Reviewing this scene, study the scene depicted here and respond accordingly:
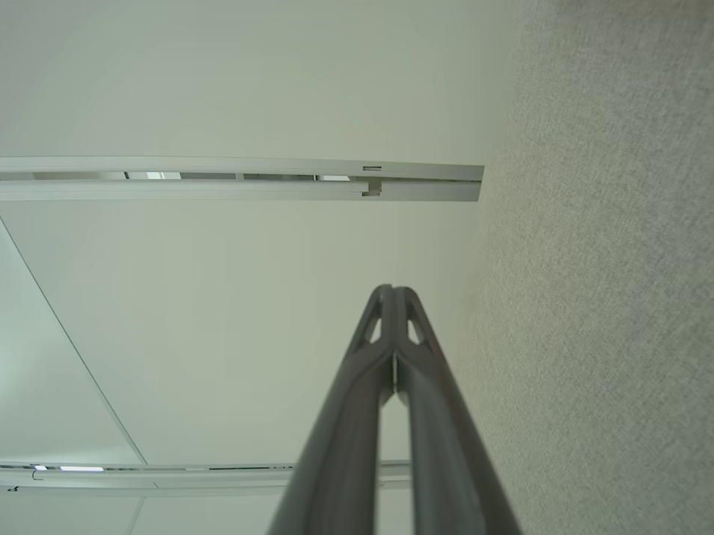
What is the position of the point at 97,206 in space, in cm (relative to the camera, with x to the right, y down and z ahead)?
(-36.4, -8.6, 53.3)

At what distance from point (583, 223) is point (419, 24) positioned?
37.1 cm

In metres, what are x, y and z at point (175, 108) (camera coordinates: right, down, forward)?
(-0.200, -0.176, 0.416)

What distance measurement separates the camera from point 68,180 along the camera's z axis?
1.692 feet

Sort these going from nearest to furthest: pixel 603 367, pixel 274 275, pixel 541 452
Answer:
pixel 603 367 → pixel 541 452 → pixel 274 275

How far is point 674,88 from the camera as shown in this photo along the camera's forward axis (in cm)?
13.8

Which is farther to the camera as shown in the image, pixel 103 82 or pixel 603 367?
pixel 103 82

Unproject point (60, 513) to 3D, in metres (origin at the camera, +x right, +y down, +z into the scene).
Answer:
(-0.696, 0.578, 0.873)

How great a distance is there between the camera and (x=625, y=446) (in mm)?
170

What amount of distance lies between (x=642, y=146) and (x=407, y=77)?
356 millimetres

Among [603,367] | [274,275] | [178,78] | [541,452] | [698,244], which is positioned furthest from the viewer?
[274,275]

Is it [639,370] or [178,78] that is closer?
[639,370]

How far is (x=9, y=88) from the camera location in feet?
1.49

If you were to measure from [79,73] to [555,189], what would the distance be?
49.5 cm

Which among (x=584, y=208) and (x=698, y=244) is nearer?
(x=698, y=244)

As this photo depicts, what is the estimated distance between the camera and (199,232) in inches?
19.88

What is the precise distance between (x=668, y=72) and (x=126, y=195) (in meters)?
0.58

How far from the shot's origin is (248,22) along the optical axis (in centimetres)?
42.5

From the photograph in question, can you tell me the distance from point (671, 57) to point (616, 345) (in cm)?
13.3

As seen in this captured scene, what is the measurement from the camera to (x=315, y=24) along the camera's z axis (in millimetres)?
431

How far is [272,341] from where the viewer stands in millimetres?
639

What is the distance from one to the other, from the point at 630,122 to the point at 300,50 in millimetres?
385

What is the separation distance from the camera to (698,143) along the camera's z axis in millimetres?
128
